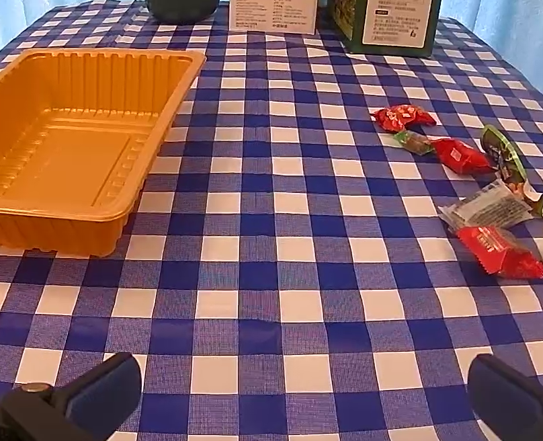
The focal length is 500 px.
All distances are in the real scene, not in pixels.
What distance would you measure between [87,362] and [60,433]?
0.231 m

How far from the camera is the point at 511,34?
925 millimetres

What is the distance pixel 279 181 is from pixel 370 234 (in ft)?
0.316

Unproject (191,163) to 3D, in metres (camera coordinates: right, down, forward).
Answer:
(-0.073, -0.052, 0.452)

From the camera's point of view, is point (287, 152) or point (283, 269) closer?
point (283, 269)

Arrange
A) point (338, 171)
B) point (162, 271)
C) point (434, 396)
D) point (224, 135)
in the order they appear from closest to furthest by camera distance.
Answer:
1. point (434, 396)
2. point (162, 271)
3. point (338, 171)
4. point (224, 135)

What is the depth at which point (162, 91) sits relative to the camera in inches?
19.85

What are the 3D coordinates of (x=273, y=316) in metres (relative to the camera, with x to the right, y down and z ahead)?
(0.001, 0.062, 0.322)

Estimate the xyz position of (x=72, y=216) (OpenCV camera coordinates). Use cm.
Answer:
(-12.3, -0.3, 29.5)

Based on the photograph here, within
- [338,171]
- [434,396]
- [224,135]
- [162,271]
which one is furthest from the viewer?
[224,135]

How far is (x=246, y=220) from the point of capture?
0.395m

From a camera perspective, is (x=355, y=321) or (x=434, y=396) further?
(x=355, y=321)

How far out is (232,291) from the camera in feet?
1.107

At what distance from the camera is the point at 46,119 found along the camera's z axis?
1.647ft

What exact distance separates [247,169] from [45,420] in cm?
37.9

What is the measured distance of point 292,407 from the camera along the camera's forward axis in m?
0.271

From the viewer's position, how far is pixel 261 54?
64.7 cm

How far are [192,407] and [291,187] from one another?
0.718ft

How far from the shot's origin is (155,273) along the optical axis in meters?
0.346

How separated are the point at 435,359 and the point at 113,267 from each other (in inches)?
9.04

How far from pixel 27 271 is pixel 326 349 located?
0.728ft

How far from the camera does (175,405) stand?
26.9 centimetres
